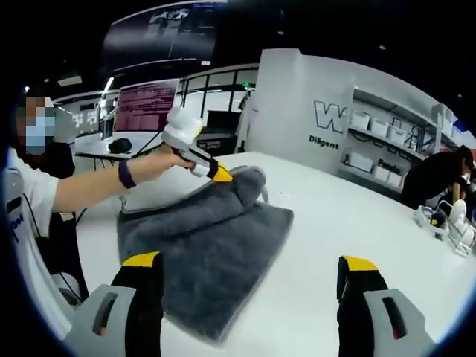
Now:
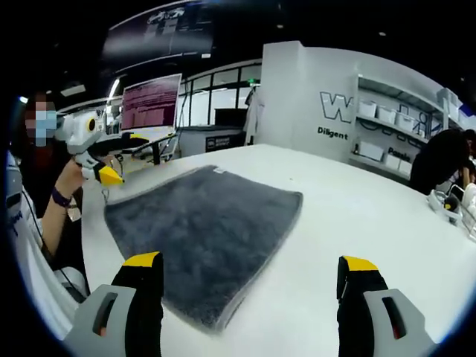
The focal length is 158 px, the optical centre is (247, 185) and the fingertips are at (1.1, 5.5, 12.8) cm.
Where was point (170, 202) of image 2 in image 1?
[166, 217]
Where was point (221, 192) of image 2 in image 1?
[214, 207]
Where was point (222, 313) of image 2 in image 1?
[224, 328]
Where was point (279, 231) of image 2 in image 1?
[270, 250]
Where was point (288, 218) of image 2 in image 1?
[278, 236]
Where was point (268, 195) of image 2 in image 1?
[259, 211]
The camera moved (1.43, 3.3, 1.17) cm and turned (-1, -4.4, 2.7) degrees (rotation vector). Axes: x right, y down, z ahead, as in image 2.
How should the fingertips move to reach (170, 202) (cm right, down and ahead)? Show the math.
Same point in image 1: (166, 217)
Lens distortion: too large to triangulate
Depth ≈ 29.8 cm
Right of the camera ≈ -15.9 cm
Down from the camera ≈ 3.5 cm
Offset = (right, down, depth) - fingertips = (-15.9, 3.5, 29.8) - (1.1, 5.5, 12.8) = (-17.0, -2.0, 17.0) cm
Between the fingers? no
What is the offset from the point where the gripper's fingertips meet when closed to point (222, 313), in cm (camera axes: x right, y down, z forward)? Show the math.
Same point in image 1: (224, 328)
Lens distortion: large, but it has little effect on this depth
Corrected for the turn = (224, 328) rotated by (1, 4.4, -2.7) degrees = (243, 323)
Disparity in x = 243 - 222 = 21 px
Pixels from centre = 243 - 247 = -4 px
Depth = (focal length * move right - pixels from centre * move ahead) / disparity = (158 * 1.43 - (-4) * 1.17) / 21 = (225.94 - (-4.68)) / 21 = 230.62 / 21 = 11.0 cm
Right of the camera ≈ -2.3 cm
Down from the camera ≈ 11.9 cm
Offset = (right, down, depth) - fingertips = (-2.3, 11.9, 11.0) - (1.1, 5.5, 12.8) = (-3.4, 6.4, -1.8) cm
Between the fingers? no
